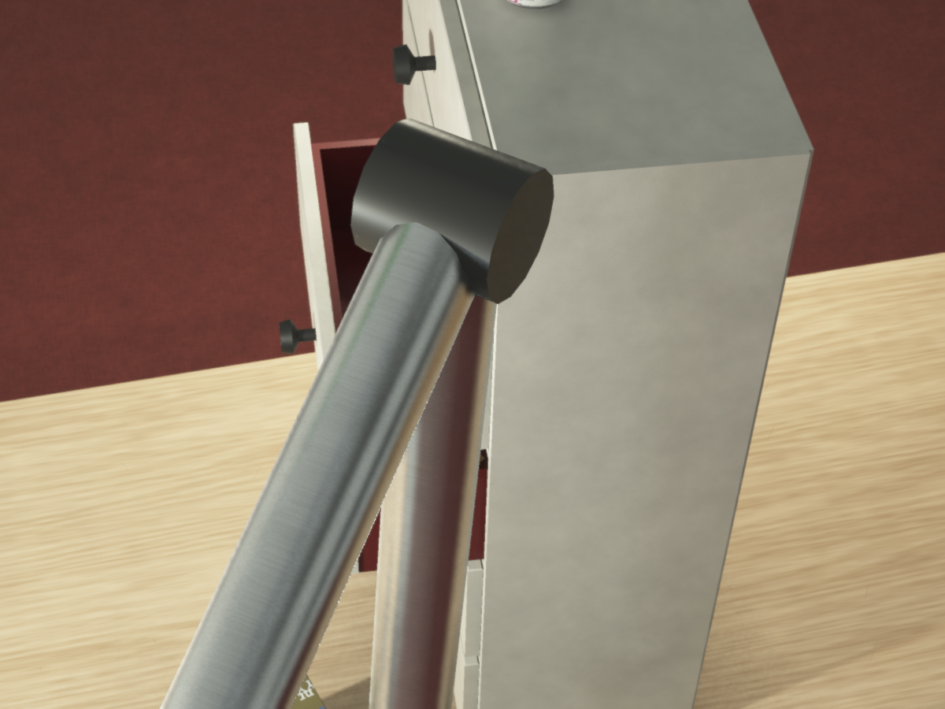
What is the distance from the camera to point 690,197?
1.006 metres

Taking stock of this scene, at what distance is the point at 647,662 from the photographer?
1.372 metres

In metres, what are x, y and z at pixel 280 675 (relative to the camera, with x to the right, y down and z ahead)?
(-0.085, 0.142, 0.753)

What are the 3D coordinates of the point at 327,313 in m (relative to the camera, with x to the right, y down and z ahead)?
(-0.108, -0.030, 1.268)

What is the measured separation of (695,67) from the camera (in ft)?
3.448

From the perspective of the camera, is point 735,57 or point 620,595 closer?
point 735,57

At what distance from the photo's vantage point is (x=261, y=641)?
2.460ft

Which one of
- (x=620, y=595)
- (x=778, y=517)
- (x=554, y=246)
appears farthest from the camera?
(x=778, y=517)

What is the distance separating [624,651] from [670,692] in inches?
3.27

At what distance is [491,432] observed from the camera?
3.727 ft

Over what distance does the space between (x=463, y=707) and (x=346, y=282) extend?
1.215 ft

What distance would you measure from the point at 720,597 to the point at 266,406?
48.9 cm

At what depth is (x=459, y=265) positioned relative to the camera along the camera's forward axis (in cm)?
81.4

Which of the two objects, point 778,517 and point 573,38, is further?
point 778,517

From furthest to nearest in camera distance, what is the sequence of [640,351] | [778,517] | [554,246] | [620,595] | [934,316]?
[934,316], [778,517], [620,595], [640,351], [554,246]

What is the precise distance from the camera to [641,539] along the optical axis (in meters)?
1.249

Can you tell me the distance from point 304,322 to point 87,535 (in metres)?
1.271

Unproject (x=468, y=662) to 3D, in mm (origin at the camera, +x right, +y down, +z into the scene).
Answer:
(-3, 246, 1359)

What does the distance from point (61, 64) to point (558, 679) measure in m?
2.278

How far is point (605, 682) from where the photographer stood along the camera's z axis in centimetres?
138.5

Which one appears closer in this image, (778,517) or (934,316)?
(778,517)

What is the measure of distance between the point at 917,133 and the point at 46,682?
7.318ft

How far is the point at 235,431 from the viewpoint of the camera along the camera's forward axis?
168.5cm
